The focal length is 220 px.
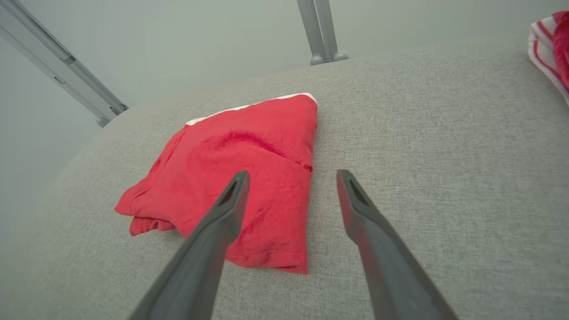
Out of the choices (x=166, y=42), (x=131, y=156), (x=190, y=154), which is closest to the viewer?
(x=190, y=154)

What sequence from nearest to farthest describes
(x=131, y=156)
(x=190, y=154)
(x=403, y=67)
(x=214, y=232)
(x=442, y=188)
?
(x=214, y=232) → (x=442, y=188) → (x=190, y=154) → (x=403, y=67) → (x=131, y=156)

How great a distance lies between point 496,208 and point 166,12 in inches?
33.75

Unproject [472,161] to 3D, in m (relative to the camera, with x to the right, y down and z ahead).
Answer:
(0.142, 0.002, 0.164)

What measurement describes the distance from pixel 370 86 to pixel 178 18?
2.203 feet

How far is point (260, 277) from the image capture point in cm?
16.6

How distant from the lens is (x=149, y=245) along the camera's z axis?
0.737ft

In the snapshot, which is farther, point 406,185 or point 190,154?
point 190,154

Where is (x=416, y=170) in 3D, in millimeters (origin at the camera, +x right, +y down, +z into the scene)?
(104, 9, 174)

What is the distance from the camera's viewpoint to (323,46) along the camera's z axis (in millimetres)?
610

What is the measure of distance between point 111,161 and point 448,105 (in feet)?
1.621

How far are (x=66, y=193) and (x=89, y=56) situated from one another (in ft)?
2.695

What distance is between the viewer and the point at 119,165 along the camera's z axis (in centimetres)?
35.3

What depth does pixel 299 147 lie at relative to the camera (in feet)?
0.620

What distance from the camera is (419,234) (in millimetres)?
146

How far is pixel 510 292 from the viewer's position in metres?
0.114

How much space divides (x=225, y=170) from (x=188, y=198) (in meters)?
0.036

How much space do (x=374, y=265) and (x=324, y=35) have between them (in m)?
0.634

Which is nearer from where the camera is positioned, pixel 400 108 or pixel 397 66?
pixel 400 108

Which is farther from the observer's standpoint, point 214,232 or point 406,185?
point 406,185

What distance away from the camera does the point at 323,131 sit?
0.769 feet

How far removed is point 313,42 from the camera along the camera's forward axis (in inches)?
24.02

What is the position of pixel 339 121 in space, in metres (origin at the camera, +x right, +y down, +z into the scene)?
(0.059, -0.040, 0.237)
